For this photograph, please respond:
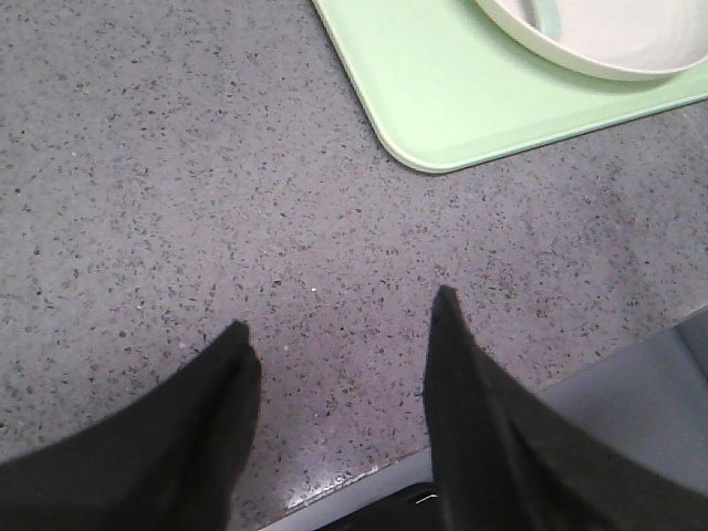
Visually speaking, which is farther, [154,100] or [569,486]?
[154,100]

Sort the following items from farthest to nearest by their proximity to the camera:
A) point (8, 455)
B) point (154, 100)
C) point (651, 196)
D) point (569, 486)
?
point (651, 196) > point (154, 100) > point (8, 455) > point (569, 486)

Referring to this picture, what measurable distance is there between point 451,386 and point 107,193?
0.217 metres

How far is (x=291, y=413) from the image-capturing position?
24.6 centimetres

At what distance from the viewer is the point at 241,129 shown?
11.77 inches

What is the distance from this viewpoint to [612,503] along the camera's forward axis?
6.2 cm

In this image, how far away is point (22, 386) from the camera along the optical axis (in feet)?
0.741

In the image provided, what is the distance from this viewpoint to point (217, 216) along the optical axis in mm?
276

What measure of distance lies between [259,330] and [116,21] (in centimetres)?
19.5

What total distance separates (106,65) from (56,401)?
0.175 meters

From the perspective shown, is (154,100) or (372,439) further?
(154,100)

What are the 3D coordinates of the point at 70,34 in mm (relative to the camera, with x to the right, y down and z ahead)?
(-155, -112, 298)

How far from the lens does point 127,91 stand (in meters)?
0.292

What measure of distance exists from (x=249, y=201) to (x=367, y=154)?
0.245 ft

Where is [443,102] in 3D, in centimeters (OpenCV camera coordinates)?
(5.5, -8.6, 33.7)

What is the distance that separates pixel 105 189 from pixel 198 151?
5.0 centimetres

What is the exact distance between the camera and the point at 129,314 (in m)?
0.247

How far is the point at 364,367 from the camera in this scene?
0.860ft

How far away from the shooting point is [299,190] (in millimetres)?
292

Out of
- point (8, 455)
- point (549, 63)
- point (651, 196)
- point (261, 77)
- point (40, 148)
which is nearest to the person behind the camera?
point (8, 455)

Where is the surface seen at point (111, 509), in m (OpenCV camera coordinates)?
(-0.026, 0.029, 0.059)

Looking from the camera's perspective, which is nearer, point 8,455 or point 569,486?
point 569,486

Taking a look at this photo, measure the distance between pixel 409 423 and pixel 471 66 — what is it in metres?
0.227
